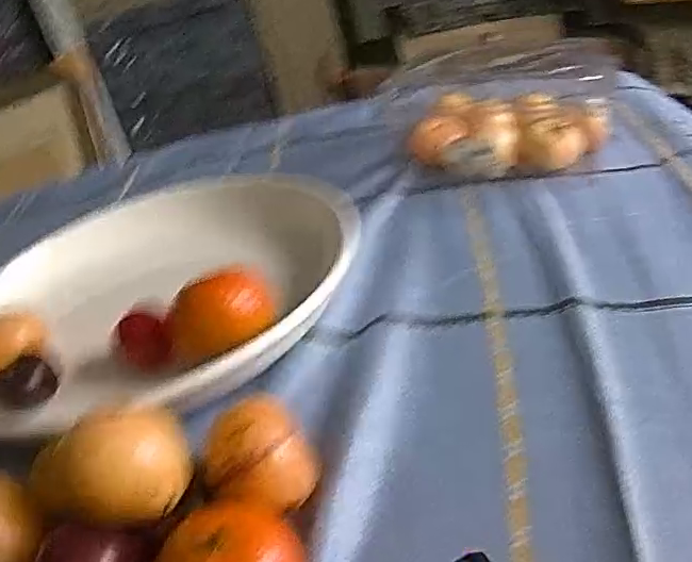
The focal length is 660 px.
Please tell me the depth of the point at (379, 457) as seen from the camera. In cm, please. 25 cm.
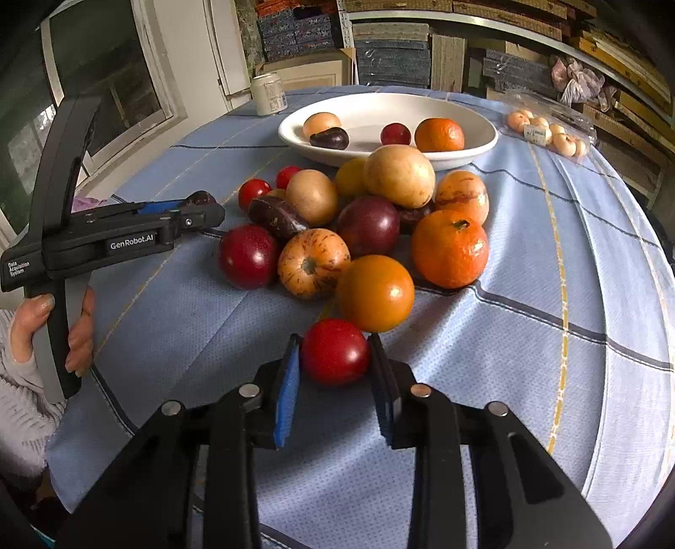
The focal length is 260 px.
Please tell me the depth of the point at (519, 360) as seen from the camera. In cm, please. 11 cm.
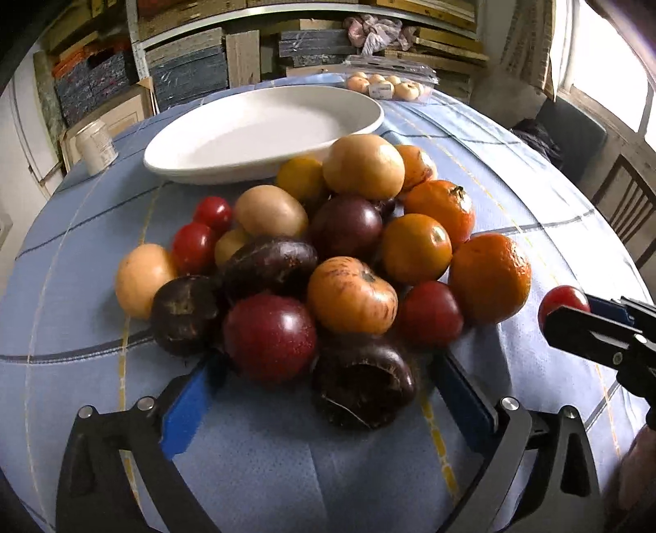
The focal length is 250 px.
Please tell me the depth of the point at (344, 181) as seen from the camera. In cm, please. 13 cm.
